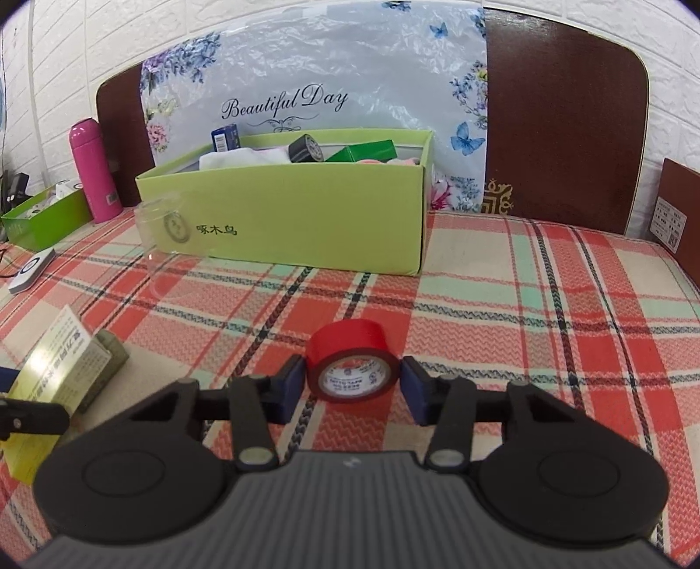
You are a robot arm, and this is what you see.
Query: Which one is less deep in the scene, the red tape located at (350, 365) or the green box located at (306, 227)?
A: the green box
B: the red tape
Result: B
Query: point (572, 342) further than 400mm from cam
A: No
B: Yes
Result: A
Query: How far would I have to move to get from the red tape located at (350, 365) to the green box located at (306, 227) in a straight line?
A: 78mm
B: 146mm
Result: B
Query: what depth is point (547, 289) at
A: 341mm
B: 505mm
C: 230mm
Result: C
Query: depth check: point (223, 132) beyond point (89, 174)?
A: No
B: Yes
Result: A
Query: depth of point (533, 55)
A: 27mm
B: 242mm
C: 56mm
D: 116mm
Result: B
